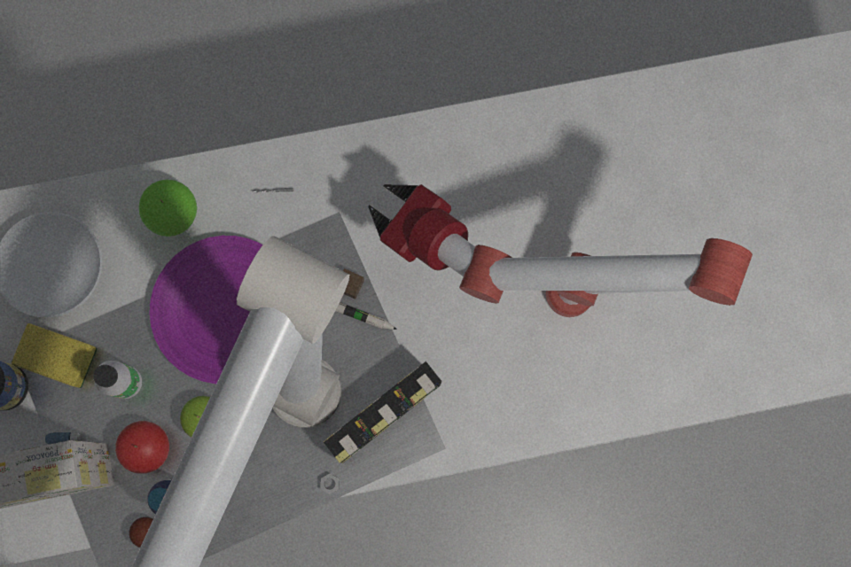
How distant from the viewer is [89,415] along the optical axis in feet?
5.47

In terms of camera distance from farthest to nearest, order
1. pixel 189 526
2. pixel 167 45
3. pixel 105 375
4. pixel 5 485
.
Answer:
pixel 167 45
pixel 105 375
pixel 5 485
pixel 189 526

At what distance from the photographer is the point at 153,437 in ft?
5.27

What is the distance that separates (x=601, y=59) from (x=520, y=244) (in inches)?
37.75

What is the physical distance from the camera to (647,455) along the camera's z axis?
240.6cm

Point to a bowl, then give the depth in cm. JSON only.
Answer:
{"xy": [49, 264], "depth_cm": 170.0}

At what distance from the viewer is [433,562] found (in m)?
2.37

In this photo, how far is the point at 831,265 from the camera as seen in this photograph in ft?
5.65

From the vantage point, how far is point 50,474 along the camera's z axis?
1.47 m

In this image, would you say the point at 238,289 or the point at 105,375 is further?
the point at 238,289

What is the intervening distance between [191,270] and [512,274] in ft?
1.75

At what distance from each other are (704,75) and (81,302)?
0.98 m

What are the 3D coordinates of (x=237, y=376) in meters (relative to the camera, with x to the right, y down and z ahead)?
(-0.181, 0.090, 1.115)

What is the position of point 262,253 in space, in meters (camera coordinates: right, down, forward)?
(-0.156, -0.029, 1.117)

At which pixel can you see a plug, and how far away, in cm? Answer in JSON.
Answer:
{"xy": [61, 437], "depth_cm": 164.5}

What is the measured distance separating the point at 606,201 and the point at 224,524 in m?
0.73

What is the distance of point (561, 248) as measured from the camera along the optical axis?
1.72 metres

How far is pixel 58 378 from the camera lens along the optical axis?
1636 mm

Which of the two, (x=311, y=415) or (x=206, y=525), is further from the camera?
(x=311, y=415)
